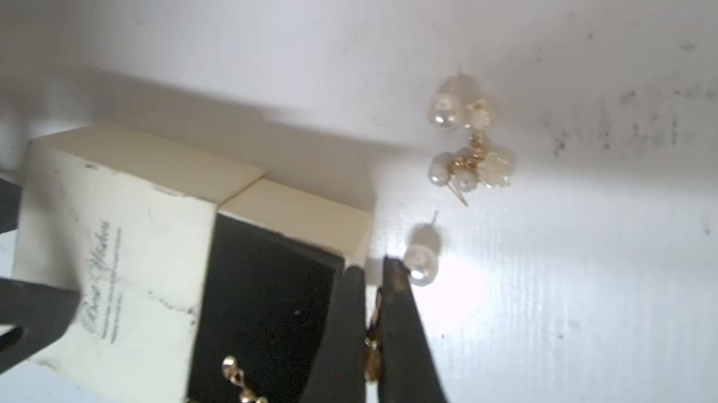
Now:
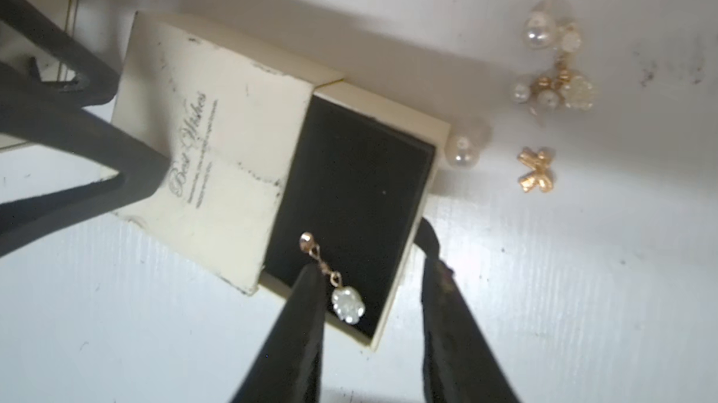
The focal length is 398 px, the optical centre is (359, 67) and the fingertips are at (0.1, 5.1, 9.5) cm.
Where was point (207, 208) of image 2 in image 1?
[123, 342]
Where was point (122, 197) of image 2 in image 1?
[24, 349]
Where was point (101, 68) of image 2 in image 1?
[9, 193]
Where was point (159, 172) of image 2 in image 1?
[67, 311]
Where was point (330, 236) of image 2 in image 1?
[254, 359]
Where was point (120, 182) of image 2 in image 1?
[18, 336]
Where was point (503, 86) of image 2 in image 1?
[421, 169]
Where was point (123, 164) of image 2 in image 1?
[17, 318]
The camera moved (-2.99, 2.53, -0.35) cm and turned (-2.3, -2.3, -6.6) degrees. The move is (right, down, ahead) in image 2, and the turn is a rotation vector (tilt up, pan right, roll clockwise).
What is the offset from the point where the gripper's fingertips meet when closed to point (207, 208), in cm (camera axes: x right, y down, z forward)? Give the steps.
Match in image 1: (123, 342)
Lens distortion: small
Without the rotation = (123, 342) rotated by (2.3, 2.3, 6.6) degrees = (122, 287)
Disparity in x = 122 − 207 = -85 px
Pixels from centre = 122 − 359 = -237 px
Depth = (focal length × move right − pixels from centre × move ahead) ÷ disparity = (398 × (-2.99) − (-237) × (-0.35)) ÷ (-85) = (-1190.02 − 82.95) ÷ (-85) = -1272.97 ÷ (-85) = 15.0 cm
Right of the camera ≈ -5.7 cm
Down from the camera ≈ 5.0 cm
Offset = (right, down, depth) − fingertips = (-5.7, 5.0, 15.0) − (0.1, 5.1, 9.5) = (-5.8, -0.1, 5.5) cm
Between the fingers? no
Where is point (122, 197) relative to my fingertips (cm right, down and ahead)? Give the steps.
Match in image 1: (24, 349)
Lens distortion: small
Without the rotation = (24, 349) rotated by (2.3, 2.3, 6.6) degrees = (31, 280)
Disparity in x = 31 − 122 = -91 px
Pixels from centre = 31 − 359 = -328 px
Depth = (focal length × move right − pixels from centre × move ahead) ÷ disparity = (398 × (-2.99) − (-328) × (-0.35)) ÷ (-91) = (-1190.02 − 114.8) ÷ (-91) = -1304.82 ÷ (-91) = 14.3 cm
Right of the camera ≈ -8.5 cm
Down from the camera ≈ 4.4 cm
Offset = (right, down, depth) − fingertips = (-8.5, 4.4, 14.3) − (0.1, 5.1, 9.5) = (-8.6, -0.7, 4.8) cm
Between the fingers? no
